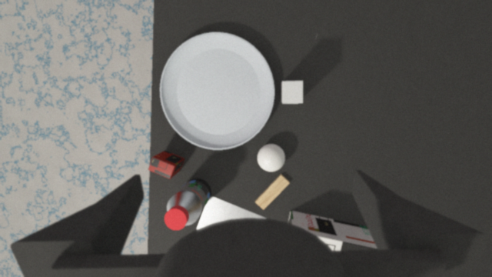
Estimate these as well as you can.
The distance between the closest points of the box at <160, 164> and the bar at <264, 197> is 0.136 metres.
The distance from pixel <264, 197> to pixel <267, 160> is 0.077 metres.
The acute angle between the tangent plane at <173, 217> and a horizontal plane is 0°.
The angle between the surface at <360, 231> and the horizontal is 90°.
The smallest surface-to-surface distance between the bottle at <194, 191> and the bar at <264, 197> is 0.075 metres.
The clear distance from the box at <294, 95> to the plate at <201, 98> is 0.012 metres.
